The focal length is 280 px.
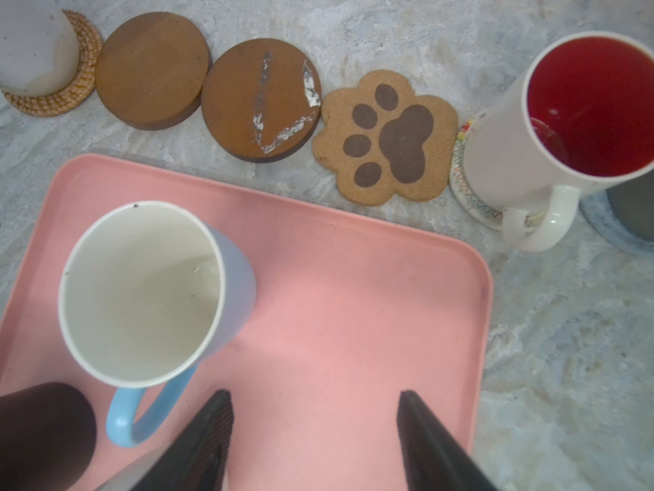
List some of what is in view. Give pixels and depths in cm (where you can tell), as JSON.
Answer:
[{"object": "light-blue woven coaster", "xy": [607, 229], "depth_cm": 24.0}, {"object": "cream woven coaster", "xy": [461, 179], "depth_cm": 25.1}, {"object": "pink tray", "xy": [346, 297], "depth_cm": 23.8}, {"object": "light blue mug", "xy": [149, 289]}]

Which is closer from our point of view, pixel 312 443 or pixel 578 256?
pixel 312 443

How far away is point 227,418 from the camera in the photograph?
0.294 ft

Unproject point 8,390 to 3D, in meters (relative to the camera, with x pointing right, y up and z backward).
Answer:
(-0.265, -0.113, -0.227)

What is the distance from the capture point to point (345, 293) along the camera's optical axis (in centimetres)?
23.8

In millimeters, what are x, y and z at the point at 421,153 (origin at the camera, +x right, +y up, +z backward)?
(84, 77, -257)

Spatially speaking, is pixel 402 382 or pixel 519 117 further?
pixel 402 382

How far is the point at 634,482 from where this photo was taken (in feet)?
0.714

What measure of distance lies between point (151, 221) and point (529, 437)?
0.299 meters

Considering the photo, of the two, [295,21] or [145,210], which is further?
[295,21]

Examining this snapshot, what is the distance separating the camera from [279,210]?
0.249m

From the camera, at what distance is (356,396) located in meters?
0.226

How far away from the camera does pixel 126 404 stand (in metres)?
0.138

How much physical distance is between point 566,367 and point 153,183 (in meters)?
0.375

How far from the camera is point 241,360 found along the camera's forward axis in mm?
231

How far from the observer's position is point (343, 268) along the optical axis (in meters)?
0.241

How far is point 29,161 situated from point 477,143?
15.85 inches

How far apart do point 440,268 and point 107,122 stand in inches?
13.15
